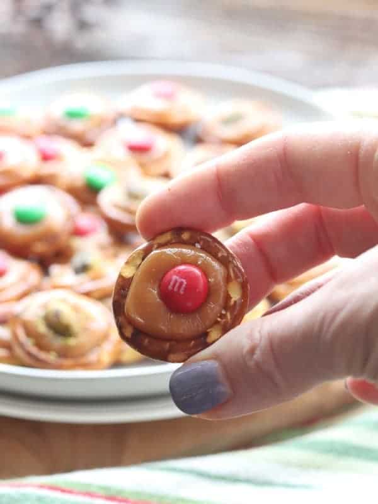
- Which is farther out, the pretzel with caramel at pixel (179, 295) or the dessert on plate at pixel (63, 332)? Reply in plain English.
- Of the pretzel with caramel at pixel (179, 295) and the dessert on plate at pixel (63, 332), the one with the larger depth is the dessert on plate.
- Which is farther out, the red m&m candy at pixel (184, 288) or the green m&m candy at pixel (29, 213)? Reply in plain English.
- Of the red m&m candy at pixel (184, 288) and the green m&m candy at pixel (29, 213), the one with the larger depth is the green m&m candy.
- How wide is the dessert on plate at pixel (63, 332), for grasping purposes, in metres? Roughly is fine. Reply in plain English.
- A gripper closing on the dessert on plate at pixel (63, 332) needs an opening of about 0.04 m.
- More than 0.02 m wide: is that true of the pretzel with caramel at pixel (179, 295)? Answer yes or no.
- yes
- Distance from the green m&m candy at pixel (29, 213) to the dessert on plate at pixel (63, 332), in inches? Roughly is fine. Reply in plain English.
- The segment joining the dessert on plate at pixel (63, 332) and the green m&m candy at pixel (29, 213) has a length of 3 in.
